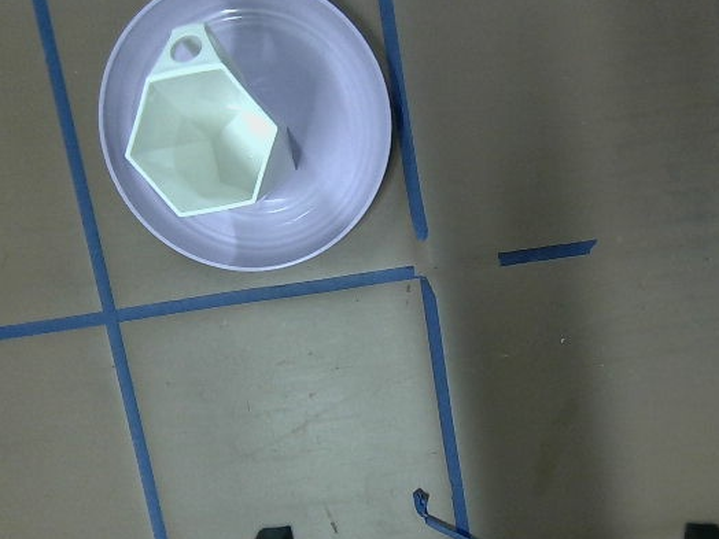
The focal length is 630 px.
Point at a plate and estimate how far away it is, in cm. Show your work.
Position in the image: (329, 137)
Edges: (99, 122), (391, 122)
Size in the image = 391 - 99 = 292 px
True size: about 20.1 cm
Distance from the camera = focal length * true size / size in the image = 630 * 20.1 / 292 = 43.4 cm
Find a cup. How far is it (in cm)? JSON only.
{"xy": [201, 143], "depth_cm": 43.9}
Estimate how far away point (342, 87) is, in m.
0.451
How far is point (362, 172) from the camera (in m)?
0.458
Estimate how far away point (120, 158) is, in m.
0.444
